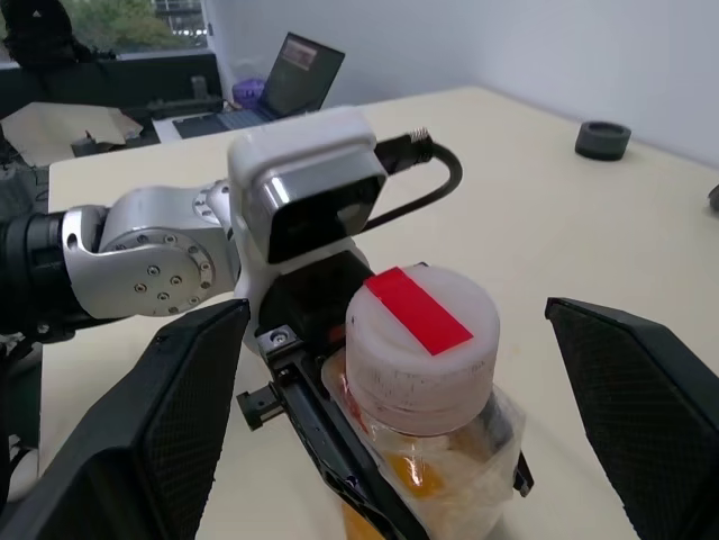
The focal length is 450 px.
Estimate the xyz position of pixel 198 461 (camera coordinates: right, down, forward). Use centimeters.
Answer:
(-2.5, 3.1, 7.2)

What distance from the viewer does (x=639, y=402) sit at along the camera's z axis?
7.1cm

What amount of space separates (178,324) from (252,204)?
0.224 ft

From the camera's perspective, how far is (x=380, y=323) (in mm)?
112

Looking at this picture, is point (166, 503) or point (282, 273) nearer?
point (166, 503)

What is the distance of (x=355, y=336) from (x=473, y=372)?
1.19 inches

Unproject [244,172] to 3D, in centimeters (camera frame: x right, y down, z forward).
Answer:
(-3.2, -3.0, 13.4)

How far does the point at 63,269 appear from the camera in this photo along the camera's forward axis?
217mm

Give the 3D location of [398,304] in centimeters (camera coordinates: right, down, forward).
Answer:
(1.3, 0.9, 11.6)

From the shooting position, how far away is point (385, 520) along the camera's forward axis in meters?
0.117

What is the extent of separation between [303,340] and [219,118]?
1.074m

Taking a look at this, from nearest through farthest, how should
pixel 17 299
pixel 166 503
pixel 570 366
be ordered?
1. pixel 166 503
2. pixel 570 366
3. pixel 17 299

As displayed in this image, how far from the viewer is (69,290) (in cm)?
22.0

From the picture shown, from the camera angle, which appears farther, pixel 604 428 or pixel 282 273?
pixel 282 273

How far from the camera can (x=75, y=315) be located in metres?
0.230

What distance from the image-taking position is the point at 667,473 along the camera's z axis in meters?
0.065

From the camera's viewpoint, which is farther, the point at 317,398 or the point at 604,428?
the point at 317,398

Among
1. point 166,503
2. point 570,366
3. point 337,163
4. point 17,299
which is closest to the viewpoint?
point 166,503

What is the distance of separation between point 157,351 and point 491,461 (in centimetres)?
9.0

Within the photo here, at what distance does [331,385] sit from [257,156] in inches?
2.93

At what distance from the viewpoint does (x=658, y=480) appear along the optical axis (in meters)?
0.067

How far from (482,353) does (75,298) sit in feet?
0.678

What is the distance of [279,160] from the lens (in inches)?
5.27
